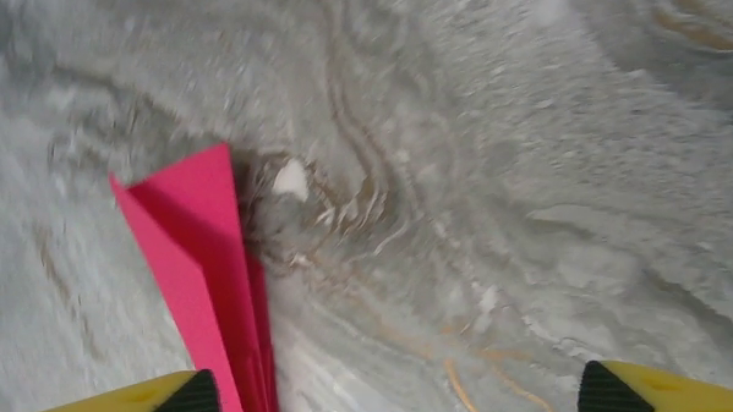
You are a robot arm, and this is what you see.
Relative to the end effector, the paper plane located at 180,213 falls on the left.
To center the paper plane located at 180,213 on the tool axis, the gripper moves 104 millimetres left and 29 millimetres down.
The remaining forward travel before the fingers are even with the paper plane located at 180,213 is 139 millimetres.
